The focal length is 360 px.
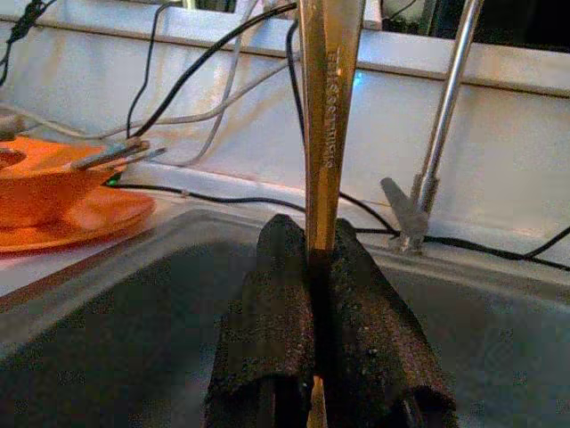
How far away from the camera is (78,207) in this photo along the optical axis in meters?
0.34

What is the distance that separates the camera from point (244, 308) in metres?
0.06

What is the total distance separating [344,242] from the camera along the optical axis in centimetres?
7.9

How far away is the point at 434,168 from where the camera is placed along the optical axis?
381 mm

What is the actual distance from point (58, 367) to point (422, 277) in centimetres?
31.9

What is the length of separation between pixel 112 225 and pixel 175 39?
26.0 centimetres

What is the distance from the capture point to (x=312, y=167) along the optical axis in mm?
69

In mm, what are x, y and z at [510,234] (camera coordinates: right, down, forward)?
(279, 30, 435)

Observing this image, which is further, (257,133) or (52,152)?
(257,133)

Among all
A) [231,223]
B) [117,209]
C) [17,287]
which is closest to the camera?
[17,287]

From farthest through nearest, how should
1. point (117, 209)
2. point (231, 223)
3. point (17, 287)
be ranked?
point (231, 223) → point (117, 209) → point (17, 287)

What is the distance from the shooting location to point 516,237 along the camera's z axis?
0.43m

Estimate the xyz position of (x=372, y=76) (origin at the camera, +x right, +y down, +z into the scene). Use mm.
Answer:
(105, -156, 417)

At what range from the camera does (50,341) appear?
203mm

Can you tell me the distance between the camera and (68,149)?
377 millimetres

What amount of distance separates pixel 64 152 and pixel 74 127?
152mm

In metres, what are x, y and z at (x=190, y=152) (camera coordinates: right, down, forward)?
(-0.122, -0.076, 0.472)

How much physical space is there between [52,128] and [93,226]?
0.902 feet

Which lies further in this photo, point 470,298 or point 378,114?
point 378,114

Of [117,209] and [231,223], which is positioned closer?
[117,209]

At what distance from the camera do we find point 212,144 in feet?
1.52

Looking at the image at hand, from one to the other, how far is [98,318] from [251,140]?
27.9 cm

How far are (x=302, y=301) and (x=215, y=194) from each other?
1.373ft
